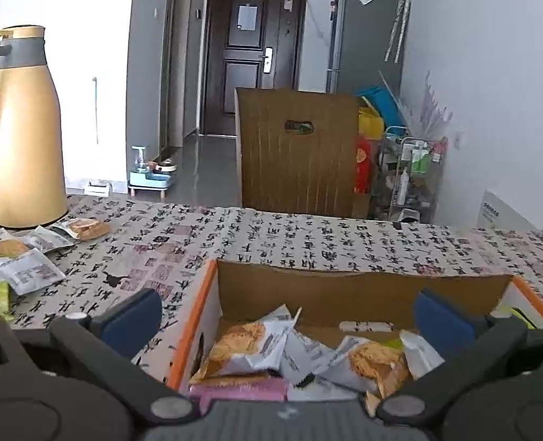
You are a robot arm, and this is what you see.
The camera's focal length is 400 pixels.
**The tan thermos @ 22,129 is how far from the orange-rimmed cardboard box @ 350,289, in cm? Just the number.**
49.5

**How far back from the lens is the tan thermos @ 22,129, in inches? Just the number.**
19.2

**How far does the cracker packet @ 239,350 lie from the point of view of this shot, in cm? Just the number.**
27.5

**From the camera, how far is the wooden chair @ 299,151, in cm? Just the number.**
116.8

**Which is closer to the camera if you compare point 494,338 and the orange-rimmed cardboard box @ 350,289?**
point 494,338

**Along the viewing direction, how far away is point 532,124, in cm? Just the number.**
114.0

